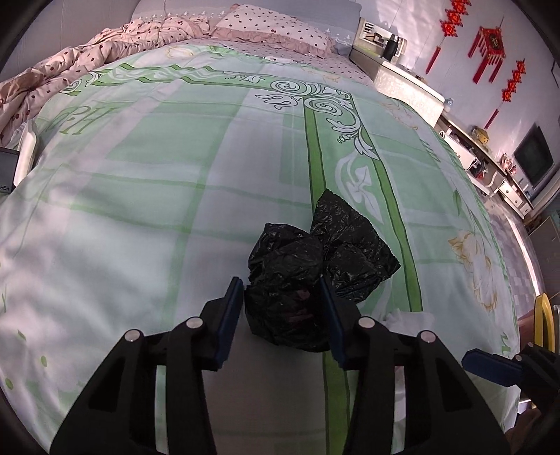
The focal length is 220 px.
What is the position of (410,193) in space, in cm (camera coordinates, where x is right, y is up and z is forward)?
(15.6, 4.0, 22.3)

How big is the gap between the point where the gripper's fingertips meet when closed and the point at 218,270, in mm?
40

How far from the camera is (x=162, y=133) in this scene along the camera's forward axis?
0.648ft

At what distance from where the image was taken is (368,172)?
22.9 centimetres

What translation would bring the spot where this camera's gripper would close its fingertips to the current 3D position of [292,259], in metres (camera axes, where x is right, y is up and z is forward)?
(0.006, 0.019, -0.025)

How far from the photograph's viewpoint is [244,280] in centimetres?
13.2

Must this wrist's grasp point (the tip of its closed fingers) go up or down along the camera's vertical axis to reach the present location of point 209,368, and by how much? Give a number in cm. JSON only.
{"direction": "down", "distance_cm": 1.7}

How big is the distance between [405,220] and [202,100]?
30.5 centimetres

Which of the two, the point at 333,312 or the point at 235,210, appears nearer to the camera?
the point at 333,312

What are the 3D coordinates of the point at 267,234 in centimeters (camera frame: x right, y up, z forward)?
(-0.7, -0.4, 12.2)

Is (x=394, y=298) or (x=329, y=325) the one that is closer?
(x=329, y=325)

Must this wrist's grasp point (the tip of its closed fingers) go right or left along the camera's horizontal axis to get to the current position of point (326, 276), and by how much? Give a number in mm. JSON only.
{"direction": "right", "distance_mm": 24}

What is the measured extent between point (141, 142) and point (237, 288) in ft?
0.635

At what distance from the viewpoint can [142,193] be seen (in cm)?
15.0

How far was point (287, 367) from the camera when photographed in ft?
0.342

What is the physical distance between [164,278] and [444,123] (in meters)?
2.171

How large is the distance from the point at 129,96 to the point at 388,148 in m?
0.422

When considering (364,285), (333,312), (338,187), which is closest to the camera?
(333,312)

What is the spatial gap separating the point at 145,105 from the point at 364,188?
314 mm

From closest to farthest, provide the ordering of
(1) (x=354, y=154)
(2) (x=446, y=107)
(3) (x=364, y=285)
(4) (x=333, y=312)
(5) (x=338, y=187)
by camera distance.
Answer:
(4) (x=333, y=312), (3) (x=364, y=285), (5) (x=338, y=187), (1) (x=354, y=154), (2) (x=446, y=107)

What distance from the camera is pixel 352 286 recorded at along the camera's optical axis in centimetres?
11.9

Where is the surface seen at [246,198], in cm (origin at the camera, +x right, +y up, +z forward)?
(-2.8, 2.3, 17.0)

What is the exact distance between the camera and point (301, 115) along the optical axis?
0.911 feet

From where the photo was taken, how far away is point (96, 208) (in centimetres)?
13.0

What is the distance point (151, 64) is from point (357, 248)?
1.855 ft

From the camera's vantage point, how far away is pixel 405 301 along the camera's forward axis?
0.148m
